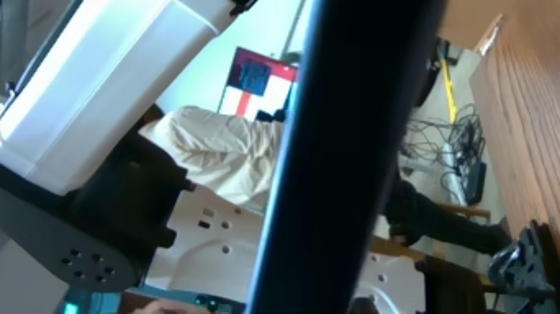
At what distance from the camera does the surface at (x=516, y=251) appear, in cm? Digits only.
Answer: 52.6
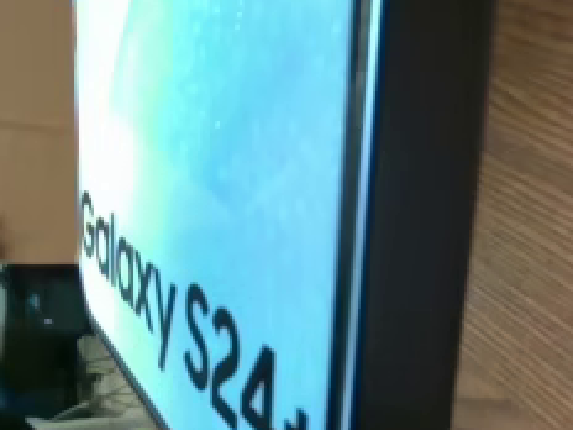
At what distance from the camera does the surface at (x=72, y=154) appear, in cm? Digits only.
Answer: 80.2
